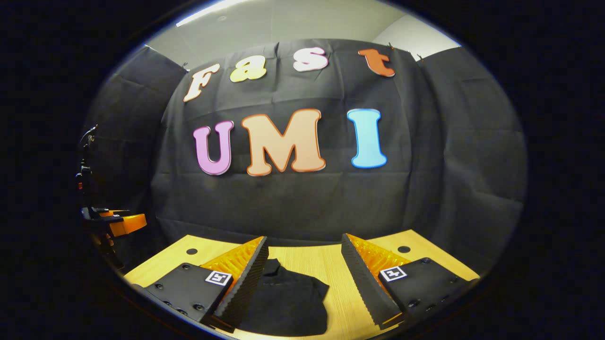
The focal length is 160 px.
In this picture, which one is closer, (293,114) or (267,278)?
(267,278)

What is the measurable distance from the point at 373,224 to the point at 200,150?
98.7 centimetres

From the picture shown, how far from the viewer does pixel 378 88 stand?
0.554 meters

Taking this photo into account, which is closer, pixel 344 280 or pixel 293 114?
pixel 344 280

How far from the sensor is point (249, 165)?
0.695 meters

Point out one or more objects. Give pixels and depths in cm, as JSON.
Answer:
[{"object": "garment", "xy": [285, 300], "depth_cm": 28.3}, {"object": "table", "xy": [341, 288], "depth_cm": 32.3}]

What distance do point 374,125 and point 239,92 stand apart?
0.703 metres

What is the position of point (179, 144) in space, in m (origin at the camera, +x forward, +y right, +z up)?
(0.733, -0.755, 0.287)

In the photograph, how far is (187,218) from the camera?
2.573 feet

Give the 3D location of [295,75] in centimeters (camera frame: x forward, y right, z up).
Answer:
(60.7, -1.9, 62.5)

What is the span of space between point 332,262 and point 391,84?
0.959 meters

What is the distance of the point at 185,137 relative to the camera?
0.721 meters

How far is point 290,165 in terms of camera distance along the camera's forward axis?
0.674 metres

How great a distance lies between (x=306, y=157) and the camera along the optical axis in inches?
25.98

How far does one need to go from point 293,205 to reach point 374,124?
0.551 m

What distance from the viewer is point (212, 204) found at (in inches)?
29.44

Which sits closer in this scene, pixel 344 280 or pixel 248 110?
pixel 344 280

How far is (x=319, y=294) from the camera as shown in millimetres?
303
